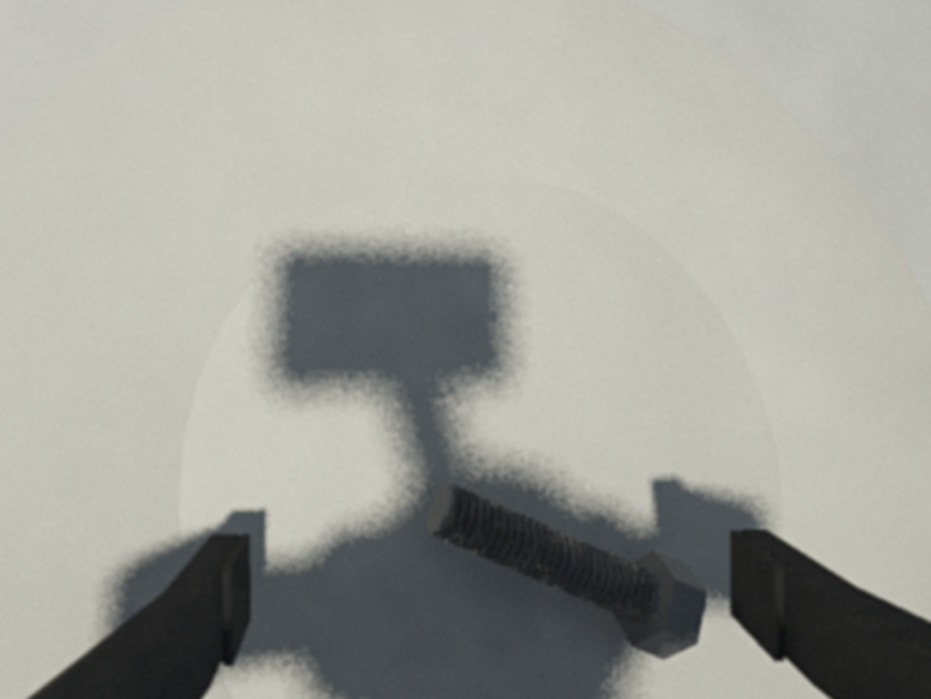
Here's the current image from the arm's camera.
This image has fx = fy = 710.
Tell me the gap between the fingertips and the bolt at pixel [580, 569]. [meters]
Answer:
0.030 meters from the fingertips.
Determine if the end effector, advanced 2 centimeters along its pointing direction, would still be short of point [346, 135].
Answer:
yes
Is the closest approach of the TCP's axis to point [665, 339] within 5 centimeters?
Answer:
no
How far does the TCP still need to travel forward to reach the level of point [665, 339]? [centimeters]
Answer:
It's 5.8 centimeters.
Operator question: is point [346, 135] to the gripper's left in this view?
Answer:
yes
